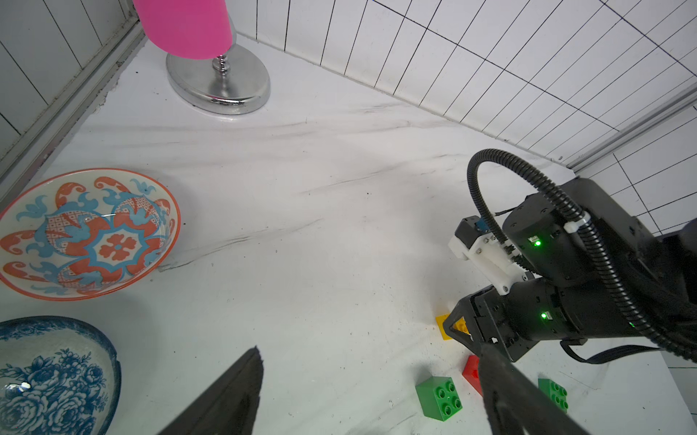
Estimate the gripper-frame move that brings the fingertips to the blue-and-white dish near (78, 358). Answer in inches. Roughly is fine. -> The TCP reaches the blue-and-white dish near (78, 358) after a tool-frame translation of 9 in to the left, 4 in down and 3 in forward.
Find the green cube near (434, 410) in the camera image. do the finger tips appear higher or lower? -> The finger tips are higher in the camera image.
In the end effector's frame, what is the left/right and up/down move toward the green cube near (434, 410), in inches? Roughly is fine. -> To line the gripper up with the green cube near (434, 410) in its own frame, it should move 3 in to the right and 9 in down.
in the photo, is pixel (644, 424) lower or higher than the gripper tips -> Pixel (644, 424) is lower in the photo.
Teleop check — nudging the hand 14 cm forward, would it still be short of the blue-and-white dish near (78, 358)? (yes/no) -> no
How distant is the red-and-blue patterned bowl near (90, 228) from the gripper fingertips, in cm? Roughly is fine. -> 31 cm away.
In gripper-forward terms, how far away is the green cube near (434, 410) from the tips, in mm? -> Something like 101 mm.
